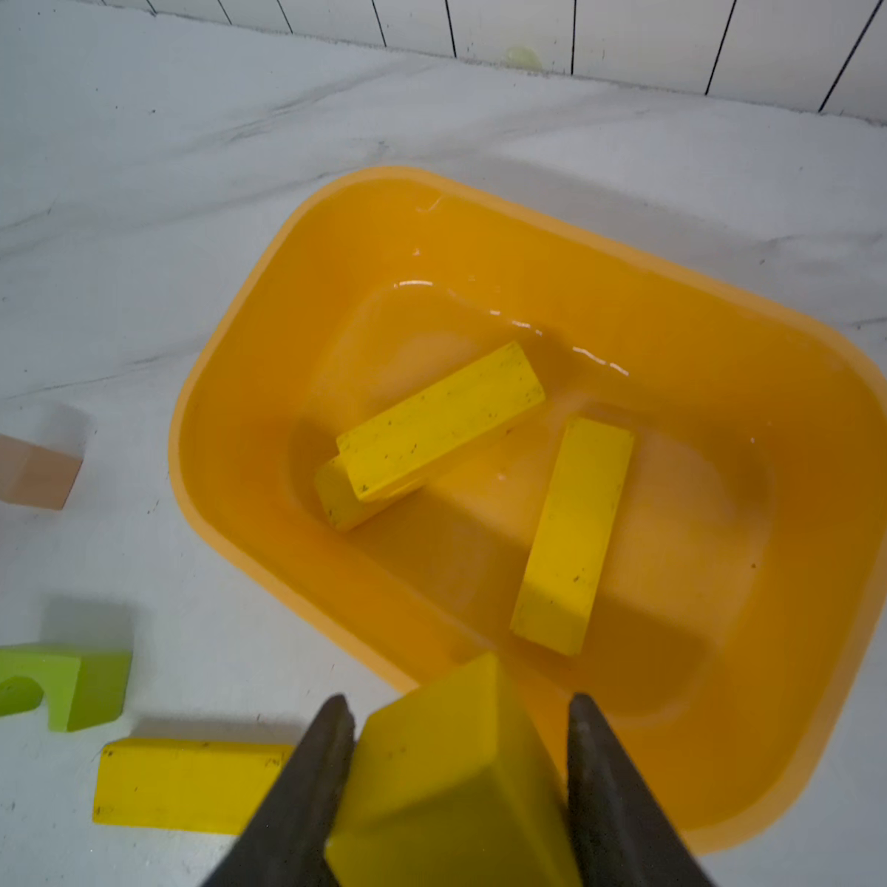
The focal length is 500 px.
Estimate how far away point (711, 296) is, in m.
0.172
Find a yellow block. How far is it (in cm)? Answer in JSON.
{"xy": [443, 790], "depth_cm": 6.9}
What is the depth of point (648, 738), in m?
0.194
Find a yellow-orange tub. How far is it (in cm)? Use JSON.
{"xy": [841, 360], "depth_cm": 15.9}
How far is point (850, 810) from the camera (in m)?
0.183
